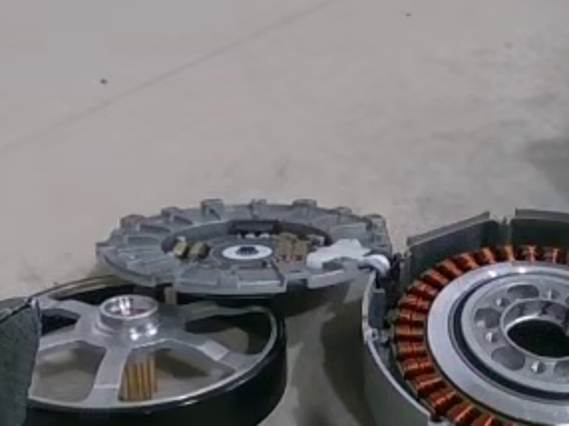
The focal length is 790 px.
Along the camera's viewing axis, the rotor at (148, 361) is 0.16 m out.
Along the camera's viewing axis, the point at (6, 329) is 0.09 m out.
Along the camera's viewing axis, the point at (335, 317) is 0.21 m out.
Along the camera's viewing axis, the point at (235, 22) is 0.39 m out.
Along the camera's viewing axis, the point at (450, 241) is 0.20 m out.
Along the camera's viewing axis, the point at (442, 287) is 0.19 m out.
